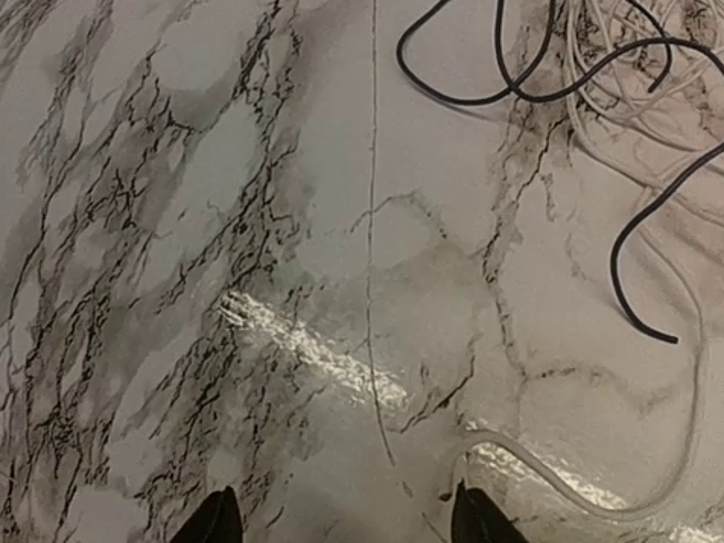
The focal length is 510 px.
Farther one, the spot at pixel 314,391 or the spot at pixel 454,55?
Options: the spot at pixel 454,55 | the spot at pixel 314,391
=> the spot at pixel 454,55
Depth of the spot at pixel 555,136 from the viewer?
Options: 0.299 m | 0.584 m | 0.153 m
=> 0.153 m
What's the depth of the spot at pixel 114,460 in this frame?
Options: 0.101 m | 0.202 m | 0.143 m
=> 0.143 m
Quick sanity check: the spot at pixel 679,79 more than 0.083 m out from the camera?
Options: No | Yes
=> Yes
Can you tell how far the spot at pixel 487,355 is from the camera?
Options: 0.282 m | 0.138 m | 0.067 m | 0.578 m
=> 0.138 m
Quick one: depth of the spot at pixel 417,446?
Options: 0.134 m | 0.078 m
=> 0.134 m
